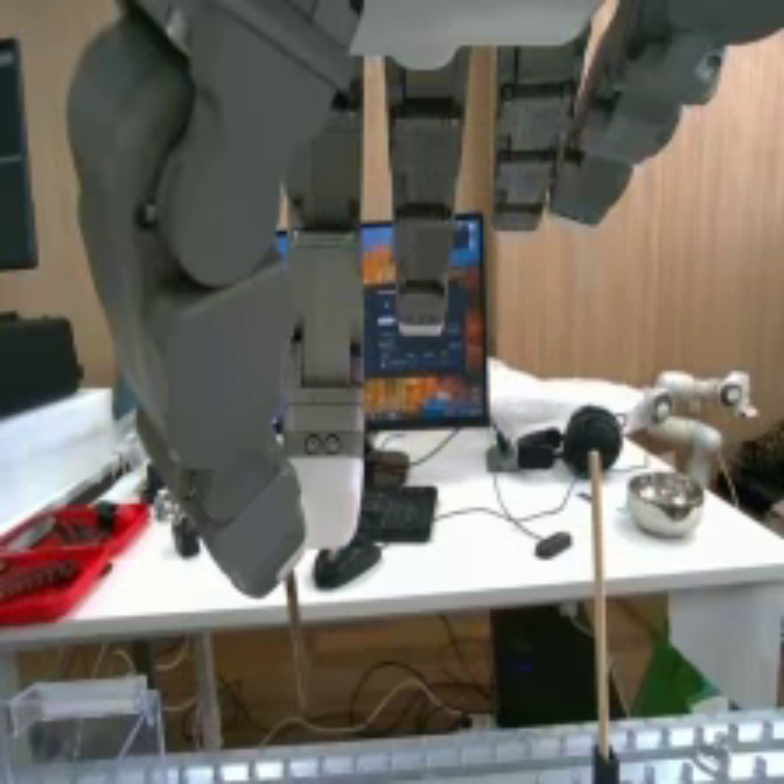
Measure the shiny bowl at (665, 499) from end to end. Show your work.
Real size: about 9.6 cm
Edge pixels: (665, 474), (665, 537)
Apparent size = 537 - 474 = 63 px
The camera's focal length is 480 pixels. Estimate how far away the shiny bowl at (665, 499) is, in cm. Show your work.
Depth = focal length * real size / apparent size = 480 * 9.6 / 63 = 73.1 cm
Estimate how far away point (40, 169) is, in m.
2.501
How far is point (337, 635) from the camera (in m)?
1.820
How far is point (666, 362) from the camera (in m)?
2.584
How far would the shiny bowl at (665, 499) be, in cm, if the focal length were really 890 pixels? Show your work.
Depth = focal length * real size / apparent size = 890 * 9.6 / 63 = 135.6 cm
